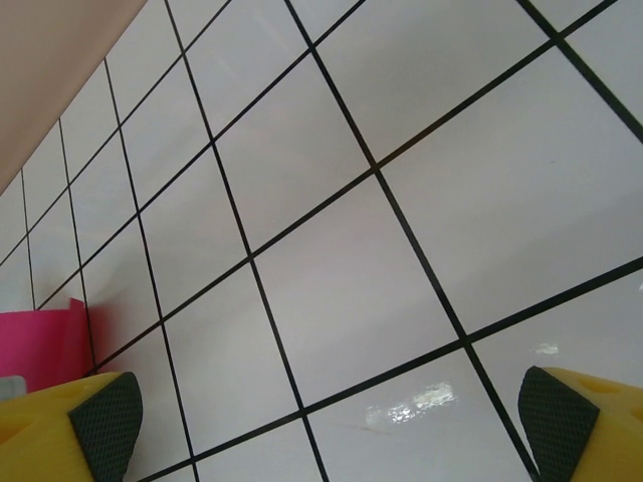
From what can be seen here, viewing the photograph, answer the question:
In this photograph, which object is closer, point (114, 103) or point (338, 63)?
point (338, 63)

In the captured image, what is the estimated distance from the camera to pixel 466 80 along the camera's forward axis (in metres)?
0.196

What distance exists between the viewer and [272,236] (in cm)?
25.1

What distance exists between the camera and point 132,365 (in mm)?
314

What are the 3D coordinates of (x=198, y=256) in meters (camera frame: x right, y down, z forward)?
(-0.089, 0.008, 0.287)

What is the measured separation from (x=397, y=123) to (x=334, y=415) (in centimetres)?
16.0

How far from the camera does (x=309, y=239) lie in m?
0.235

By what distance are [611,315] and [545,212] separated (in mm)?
48

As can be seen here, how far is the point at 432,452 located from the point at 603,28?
199 millimetres

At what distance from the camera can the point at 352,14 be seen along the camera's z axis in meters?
0.241

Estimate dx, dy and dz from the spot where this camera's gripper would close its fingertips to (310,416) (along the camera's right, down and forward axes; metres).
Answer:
(-0.008, 0.060, 0.124)

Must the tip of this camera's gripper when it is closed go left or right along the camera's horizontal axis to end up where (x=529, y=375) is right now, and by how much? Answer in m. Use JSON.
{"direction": "right", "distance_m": 0.045}

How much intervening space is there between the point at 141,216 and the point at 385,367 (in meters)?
0.245

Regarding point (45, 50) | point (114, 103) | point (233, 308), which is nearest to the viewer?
point (233, 308)

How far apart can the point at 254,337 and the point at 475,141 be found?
168 mm

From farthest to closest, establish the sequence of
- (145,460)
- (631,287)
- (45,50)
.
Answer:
(45,50), (145,460), (631,287)

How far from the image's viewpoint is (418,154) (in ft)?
0.671

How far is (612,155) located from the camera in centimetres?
15.8

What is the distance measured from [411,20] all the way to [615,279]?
0.543 feet

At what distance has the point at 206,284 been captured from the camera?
0.278 m

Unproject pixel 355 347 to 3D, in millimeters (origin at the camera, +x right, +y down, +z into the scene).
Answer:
(18, 54, 209)

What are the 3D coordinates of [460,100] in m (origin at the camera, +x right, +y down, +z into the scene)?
(0.069, -0.072, 0.196)

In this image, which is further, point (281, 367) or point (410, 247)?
point (281, 367)

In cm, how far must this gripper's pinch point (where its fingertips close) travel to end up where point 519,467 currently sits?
11.8

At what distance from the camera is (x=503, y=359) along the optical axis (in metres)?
0.169

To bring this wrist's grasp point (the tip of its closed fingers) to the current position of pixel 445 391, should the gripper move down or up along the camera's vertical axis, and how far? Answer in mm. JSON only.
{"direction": "down", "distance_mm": 32}

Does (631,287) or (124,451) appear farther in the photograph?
(631,287)
